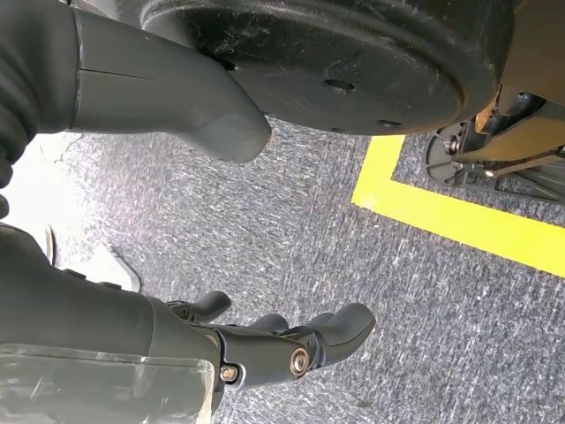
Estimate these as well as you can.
(1) Work out how far the spot at 190,83 is from the camera's viewpoint.
Solution: 0.091 metres.
(2) Give a pixel on the carpeted floor, and its distance along the optical axis in m. Not visible? Then just say none.
Solution: 470,352, 0.547 metres
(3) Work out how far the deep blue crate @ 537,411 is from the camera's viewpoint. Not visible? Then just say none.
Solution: none
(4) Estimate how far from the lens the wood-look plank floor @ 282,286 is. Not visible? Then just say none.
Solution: none
